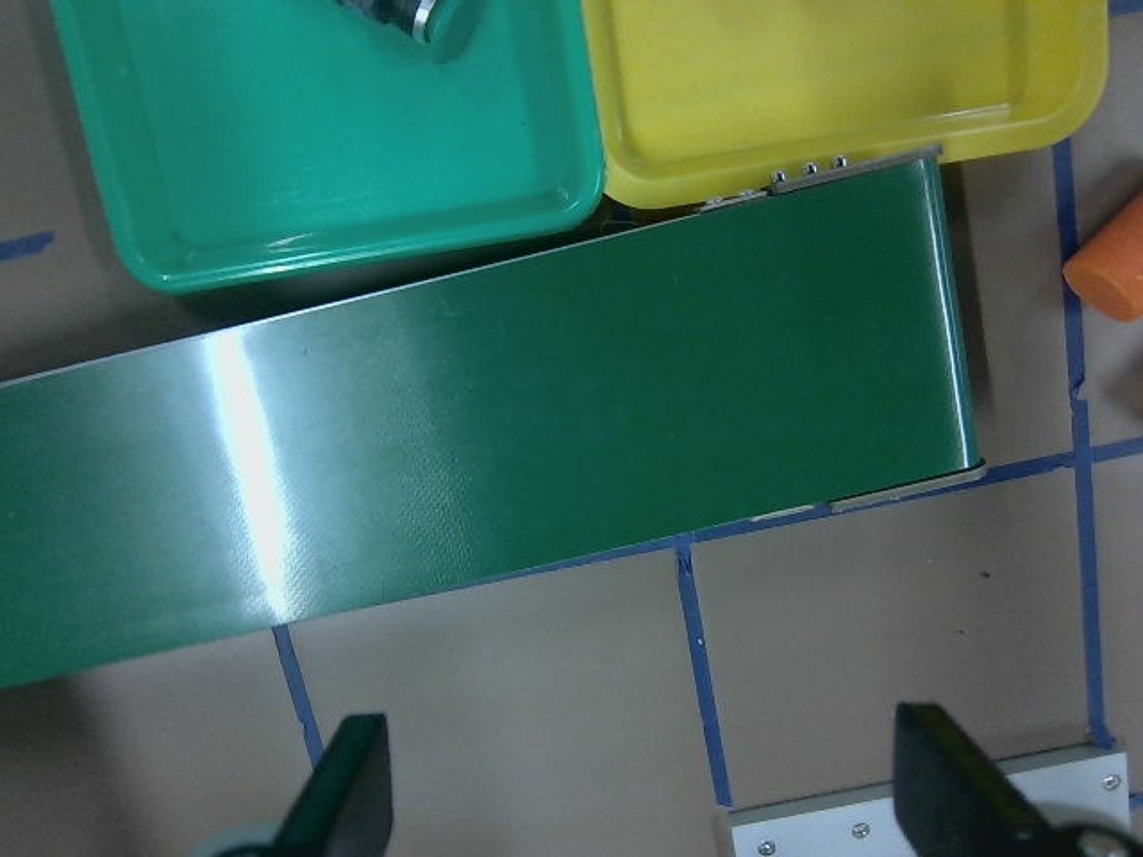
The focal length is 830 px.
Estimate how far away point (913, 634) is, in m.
0.504
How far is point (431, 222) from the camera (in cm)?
43.1
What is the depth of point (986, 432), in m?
0.476
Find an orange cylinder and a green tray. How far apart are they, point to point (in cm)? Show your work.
Orange cylinder: at (1104, 272), depth ≈ 42.4 cm
Green tray: at (272, 138), depth ≈ 43.2 cm
Difference in the image plane ≈ 43.4 cm
Depth difference = 43.2 - 42.4 = 0.8 cm
Distance = √(difference in the image plane² + depth difference²) = √(43.4² + 0.8²) = 43.4 cm
